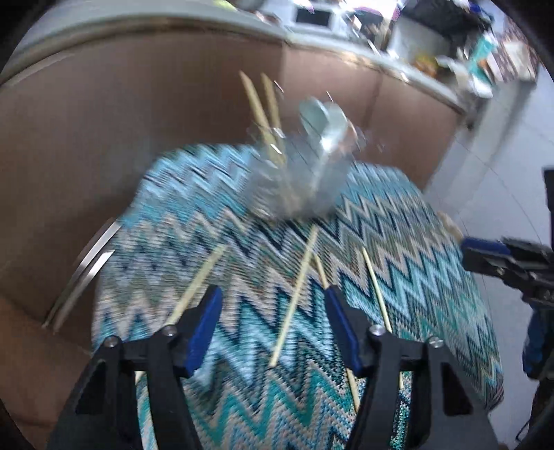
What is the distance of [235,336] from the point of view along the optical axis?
0.619ft

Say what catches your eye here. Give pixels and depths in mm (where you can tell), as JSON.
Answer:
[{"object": "wire utensil holder", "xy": [297, 180]}, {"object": "zigzag cloth", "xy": [398, 242], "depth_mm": 310}]

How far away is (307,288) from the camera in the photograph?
0.238m

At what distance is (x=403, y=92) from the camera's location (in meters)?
0.674

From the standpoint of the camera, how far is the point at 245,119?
0.688 meters

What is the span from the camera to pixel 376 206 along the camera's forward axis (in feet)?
1.202

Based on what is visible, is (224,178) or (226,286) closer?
(226,286)

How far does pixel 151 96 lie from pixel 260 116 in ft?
0.745

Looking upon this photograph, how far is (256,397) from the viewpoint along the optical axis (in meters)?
0.149

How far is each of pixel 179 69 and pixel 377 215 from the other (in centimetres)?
47.0

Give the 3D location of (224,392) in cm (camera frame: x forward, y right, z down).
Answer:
(14.9, -4.5, 14.3)

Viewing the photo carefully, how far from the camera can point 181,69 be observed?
0.294 m

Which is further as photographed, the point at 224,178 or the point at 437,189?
the point at 437,189

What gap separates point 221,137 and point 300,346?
0.595m

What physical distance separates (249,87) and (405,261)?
1.066 ft

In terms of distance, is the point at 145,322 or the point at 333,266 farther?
the point at 333,266

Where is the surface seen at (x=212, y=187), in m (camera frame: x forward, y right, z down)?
(0.336, -0.102, -0.076)

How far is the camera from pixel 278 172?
240mm
